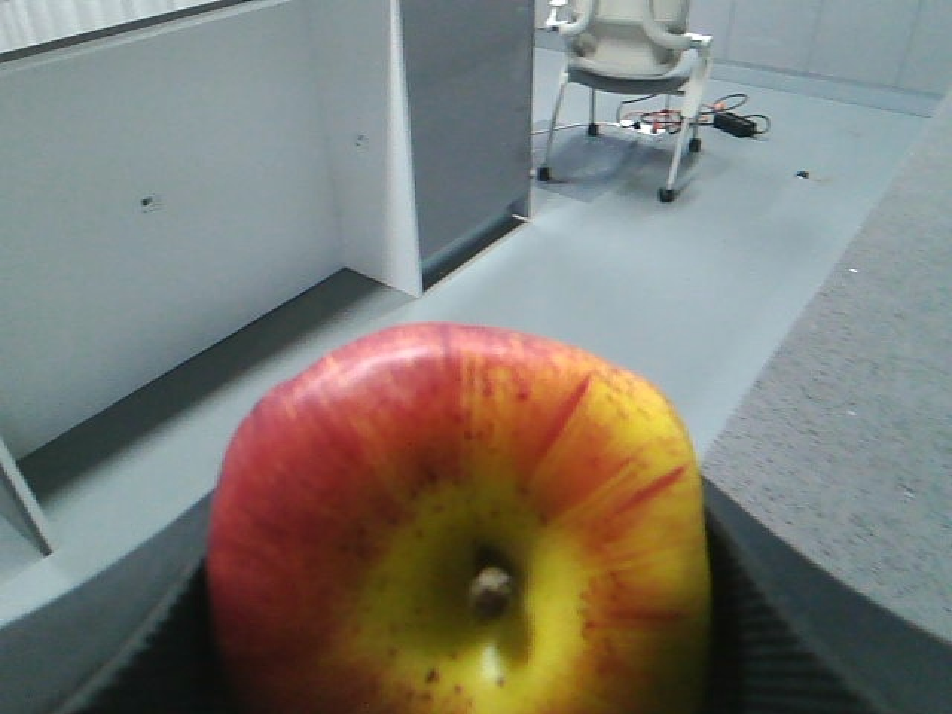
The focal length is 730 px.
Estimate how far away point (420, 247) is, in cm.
217.3
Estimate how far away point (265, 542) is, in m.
0.09
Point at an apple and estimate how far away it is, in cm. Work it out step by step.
Location: (457, 512)
Endpoints: (211, 518), (702, 518)
Apparent size = 702 - 211 = 491 px
Real size ≈ 6.0 cm
Depth = focal length * real size / apparent size = 730 * 6.0 / 491 = 8.9 cm
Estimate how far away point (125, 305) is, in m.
1.82
